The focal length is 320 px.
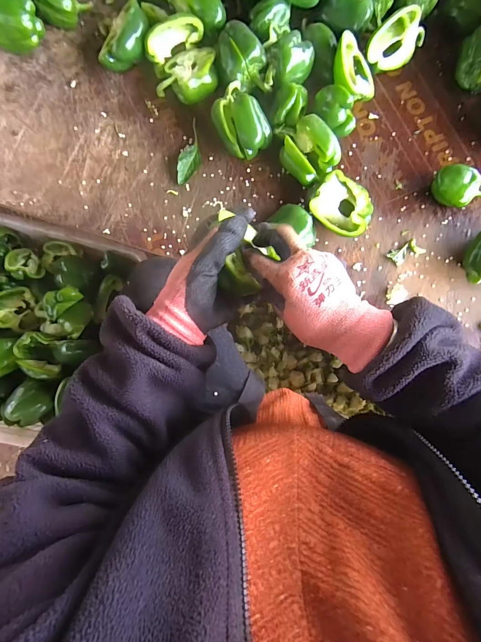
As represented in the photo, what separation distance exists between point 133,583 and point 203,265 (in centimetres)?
23.2

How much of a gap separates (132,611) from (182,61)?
2.097ft

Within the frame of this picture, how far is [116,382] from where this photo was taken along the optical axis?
0.277m

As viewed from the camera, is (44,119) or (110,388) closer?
(110,388)

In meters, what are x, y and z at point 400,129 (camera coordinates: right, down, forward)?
(0.269, -0.320, 0.541)

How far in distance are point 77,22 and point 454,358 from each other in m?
0.722

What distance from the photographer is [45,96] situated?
0.522m

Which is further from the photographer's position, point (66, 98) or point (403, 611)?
point (66, 98)

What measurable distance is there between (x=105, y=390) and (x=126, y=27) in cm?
52.2

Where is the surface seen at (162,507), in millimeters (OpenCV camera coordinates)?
(-50, 120, 203)

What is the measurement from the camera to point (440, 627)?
0.152 m

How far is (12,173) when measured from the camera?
1.645ft

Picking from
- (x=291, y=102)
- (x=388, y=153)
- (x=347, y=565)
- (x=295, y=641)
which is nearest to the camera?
(x=295, y=641)

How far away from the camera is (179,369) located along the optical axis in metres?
0.292

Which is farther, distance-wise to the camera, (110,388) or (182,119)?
(182,119)

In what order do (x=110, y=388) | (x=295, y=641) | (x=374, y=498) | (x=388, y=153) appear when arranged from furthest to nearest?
(x=388, y=153) → (x=110, y=388) → (x=374, y=498) → (x=295, y=641)

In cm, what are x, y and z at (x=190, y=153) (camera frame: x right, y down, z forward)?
(-7.8, -26.1, 51.3)

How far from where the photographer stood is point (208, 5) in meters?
0.502

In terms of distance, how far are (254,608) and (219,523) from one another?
47 millimetres

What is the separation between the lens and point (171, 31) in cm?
49.2

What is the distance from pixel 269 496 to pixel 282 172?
0.471m

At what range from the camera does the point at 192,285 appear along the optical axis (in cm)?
30.0

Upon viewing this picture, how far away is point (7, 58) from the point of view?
0.529 m
